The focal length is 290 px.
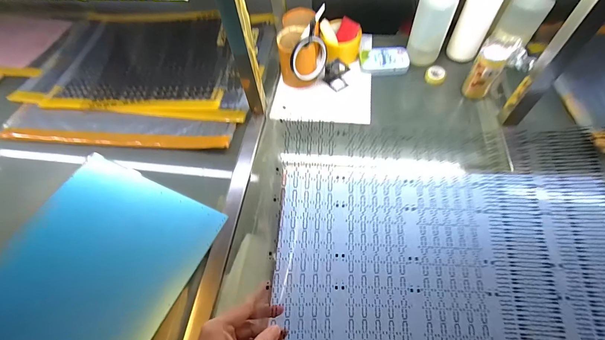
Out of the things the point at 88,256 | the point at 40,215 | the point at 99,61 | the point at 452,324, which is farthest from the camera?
the point at 99,61

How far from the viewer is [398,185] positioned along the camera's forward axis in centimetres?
40.9

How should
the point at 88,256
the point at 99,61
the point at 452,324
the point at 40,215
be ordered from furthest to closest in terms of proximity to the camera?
the point at 99,61
the point at 88,256
the point at 40,215
the point at 452,324

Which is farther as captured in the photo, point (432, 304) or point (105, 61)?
point (105, 61)

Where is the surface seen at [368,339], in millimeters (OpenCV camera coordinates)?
(82, 211, 356)

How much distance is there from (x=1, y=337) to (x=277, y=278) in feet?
1.89

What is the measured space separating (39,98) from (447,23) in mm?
958

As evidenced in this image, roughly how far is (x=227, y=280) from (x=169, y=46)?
2.194ft

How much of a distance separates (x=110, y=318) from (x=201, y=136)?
1.575ft

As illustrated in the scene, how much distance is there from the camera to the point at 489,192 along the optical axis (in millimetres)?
406

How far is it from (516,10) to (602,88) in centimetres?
25.1

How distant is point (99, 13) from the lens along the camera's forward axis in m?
0.90

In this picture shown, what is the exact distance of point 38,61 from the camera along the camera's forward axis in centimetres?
79.0

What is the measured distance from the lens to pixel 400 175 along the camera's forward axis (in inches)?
16.27

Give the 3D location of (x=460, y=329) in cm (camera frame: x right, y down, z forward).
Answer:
(19.8, 20.0, 35.8)

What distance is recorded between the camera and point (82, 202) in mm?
626

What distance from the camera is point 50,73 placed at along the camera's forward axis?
0.75m

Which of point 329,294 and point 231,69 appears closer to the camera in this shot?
point 329,294

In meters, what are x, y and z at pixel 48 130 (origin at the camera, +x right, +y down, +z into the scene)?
(-0.573, -0.090, 0.647)

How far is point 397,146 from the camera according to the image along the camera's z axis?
1.407ft

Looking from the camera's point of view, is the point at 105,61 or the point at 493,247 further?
the point at 105,61

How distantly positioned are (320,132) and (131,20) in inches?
32.10

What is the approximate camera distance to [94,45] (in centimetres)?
80.8
